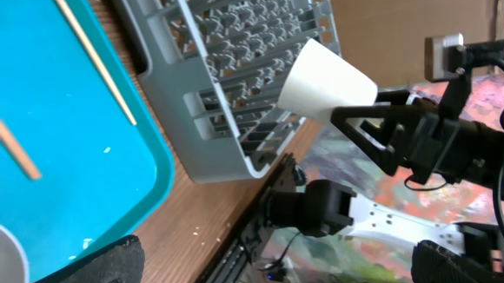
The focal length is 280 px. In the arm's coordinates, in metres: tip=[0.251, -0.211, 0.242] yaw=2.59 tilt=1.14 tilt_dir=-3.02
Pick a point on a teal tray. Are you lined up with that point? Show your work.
Teal tray: at (101, 158)
Going straight down, the gripper lands at: (2, 213)
Gap right in the picture ≈ 0.069 m
Gap up in the picture ≈ 0.052 m
Picture right, in the arm's axes = (cos(yaw), sin(yaw)) = (cos(2.59), sin(2.59)) = (-0.852, 0.524)
Picture up, in the arm's axes = (-sin(yaw), cos(yaw)) = (-0.524, -0.852)
Move = gap right · picture right + gap up · picture up = 0.069 · (-0.852, 0.524) + 0.052 · (-0.524, -0.852) = (-0.086, -0.008) m
Target = tip + move = (0.251, -0.211) + (-0.086, -0.008) = (0.165, -0.219) m
Length of the move = √((-0.086)² + (-0.008)²) = 0.086 m
Lined up (within 0.02 m)? 0.086 ≥ 0.02, so no
